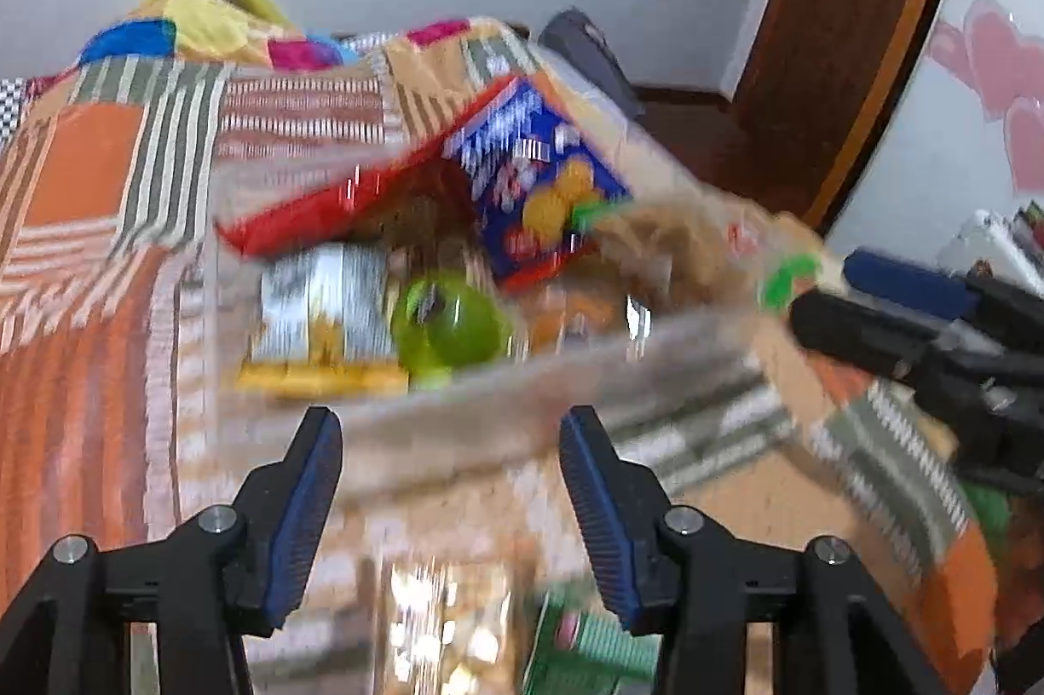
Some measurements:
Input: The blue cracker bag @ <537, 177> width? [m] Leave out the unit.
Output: 0.088
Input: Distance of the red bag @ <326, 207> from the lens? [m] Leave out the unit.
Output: 0.211
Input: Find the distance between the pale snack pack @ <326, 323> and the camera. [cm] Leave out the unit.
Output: 19.6
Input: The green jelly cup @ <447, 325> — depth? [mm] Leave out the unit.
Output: 198
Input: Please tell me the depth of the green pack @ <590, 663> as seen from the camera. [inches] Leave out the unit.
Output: 5.6
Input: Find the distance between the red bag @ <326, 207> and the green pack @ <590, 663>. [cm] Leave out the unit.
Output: 20.3
